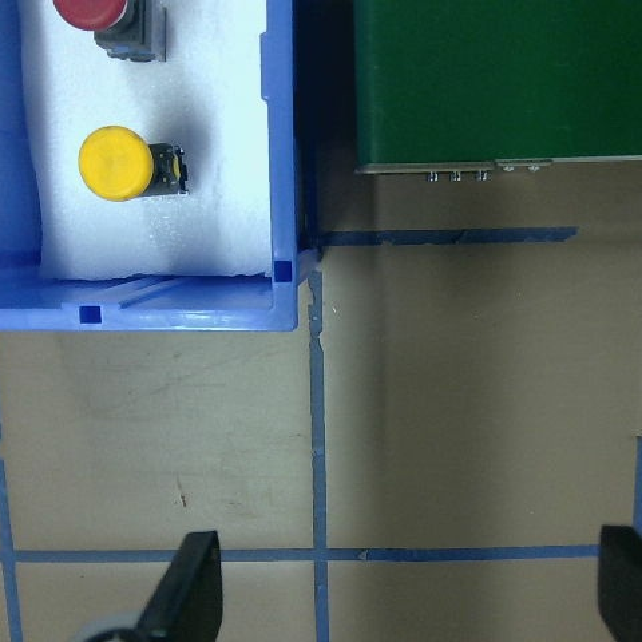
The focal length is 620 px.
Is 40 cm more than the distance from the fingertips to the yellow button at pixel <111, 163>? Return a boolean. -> True
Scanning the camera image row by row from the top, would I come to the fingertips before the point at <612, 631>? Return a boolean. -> True
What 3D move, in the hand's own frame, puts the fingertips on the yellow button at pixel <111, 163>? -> Left: 14.0 cm, up: 12.3 cm, forward: 17.6 cm
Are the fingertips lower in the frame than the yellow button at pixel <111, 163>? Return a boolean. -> True
